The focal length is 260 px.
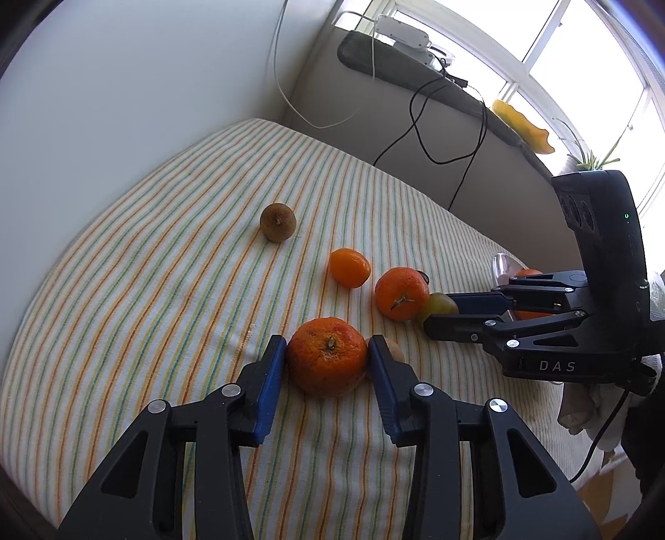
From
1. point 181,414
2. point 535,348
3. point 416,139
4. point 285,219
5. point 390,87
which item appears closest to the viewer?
point 181,414

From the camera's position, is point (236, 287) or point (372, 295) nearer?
point (236, 287)

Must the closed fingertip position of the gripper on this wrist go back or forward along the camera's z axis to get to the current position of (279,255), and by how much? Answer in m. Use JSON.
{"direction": "forward", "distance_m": 0.042}

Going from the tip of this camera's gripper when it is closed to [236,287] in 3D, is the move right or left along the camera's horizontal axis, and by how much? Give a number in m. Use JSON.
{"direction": "left", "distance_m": 0.052}

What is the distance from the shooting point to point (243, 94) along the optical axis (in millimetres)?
250

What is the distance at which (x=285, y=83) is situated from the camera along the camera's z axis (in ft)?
1.16

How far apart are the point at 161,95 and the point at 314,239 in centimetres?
17.5

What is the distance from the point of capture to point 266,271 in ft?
0.52

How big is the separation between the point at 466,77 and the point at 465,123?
874mm

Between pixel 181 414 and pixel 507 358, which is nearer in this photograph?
pixel 181 414

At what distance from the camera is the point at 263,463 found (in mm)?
89

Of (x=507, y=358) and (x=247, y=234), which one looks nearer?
(x=507, y=358)

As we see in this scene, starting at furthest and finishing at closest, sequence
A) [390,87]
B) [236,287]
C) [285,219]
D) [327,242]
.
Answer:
1. [390,87]
2. [327,242]
3. [285,219]
4. [236,287]

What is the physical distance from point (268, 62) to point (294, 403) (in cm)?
38.3

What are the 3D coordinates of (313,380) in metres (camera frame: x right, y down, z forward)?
(-0.006, 0.046, 0.104)

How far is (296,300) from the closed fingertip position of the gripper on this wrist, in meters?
0.04

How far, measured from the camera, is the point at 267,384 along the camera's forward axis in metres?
0.08

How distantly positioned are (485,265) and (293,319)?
279 mm

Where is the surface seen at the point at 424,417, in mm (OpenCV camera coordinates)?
(31, 46, 67)

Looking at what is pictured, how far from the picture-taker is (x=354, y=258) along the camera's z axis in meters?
0.17

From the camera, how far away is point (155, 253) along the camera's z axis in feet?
0.43

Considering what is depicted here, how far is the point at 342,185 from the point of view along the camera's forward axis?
264 mm

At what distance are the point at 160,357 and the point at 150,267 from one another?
5.6 cm

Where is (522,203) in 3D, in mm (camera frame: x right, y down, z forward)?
(483, -174, 473)

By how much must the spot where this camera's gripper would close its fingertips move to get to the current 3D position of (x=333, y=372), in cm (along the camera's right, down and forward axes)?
(0.3, 0.7, -2.7)

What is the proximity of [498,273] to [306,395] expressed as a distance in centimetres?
25.9

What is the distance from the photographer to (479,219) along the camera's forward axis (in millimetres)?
540
